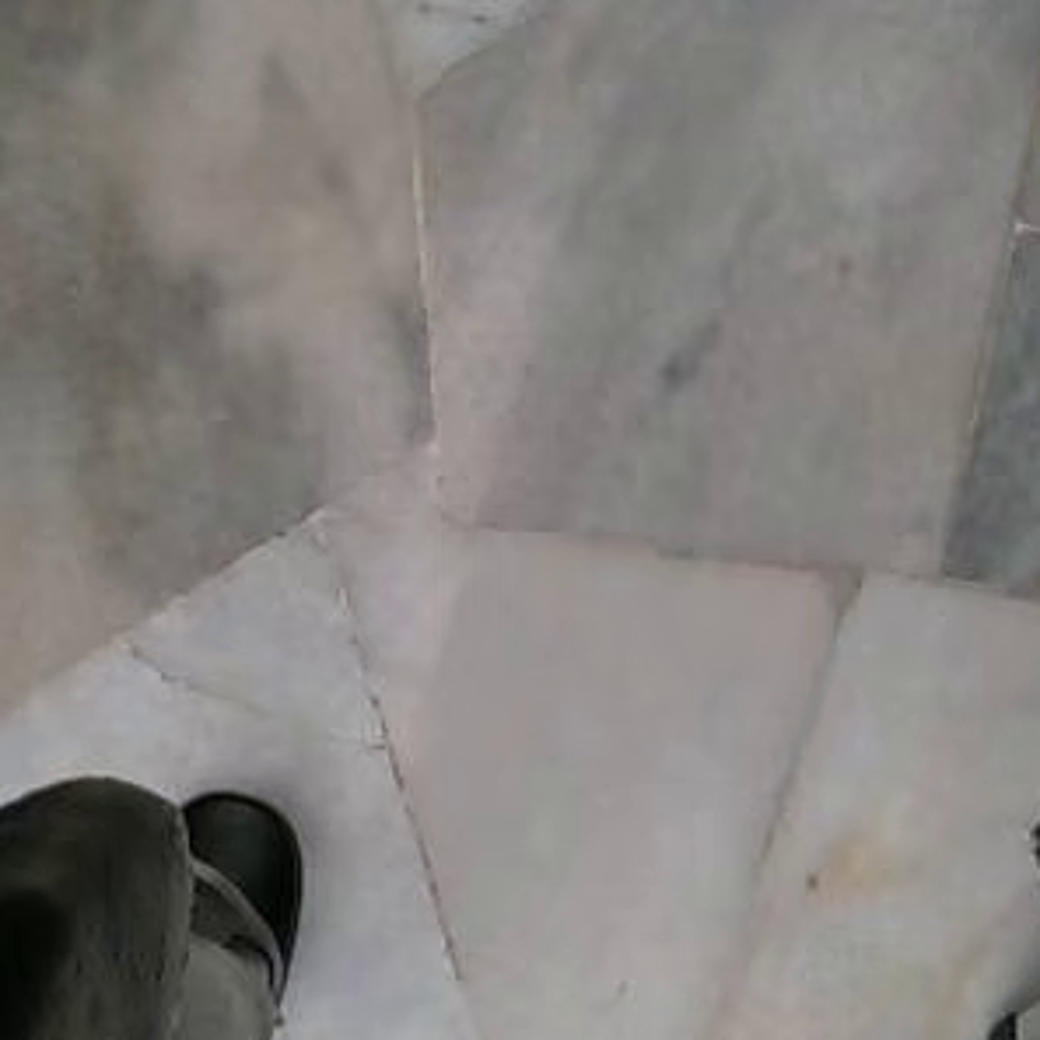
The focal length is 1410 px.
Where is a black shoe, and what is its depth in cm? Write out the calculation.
Pixel: (239, 831)
Endpoints: (206, 795), (299, 909)
Size in the image = √((299 − 206)² + (909 − 795)²) = 147 px
True size ≈ 6.2 cm
Depth = focal length × true size / size in the image = 1410 × 6.2 / 147 = 59.5 cm
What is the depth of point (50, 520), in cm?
60.2
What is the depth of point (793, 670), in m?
0.623
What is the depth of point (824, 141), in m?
0.619
